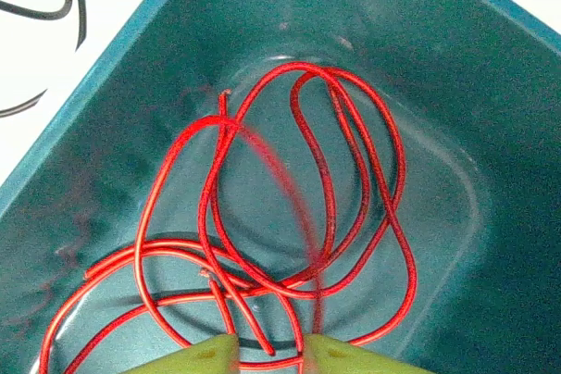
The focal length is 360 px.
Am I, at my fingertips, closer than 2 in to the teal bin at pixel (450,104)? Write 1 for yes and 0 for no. 0
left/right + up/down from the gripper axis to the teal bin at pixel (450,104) right by 2.9 in / up by 1.9 in
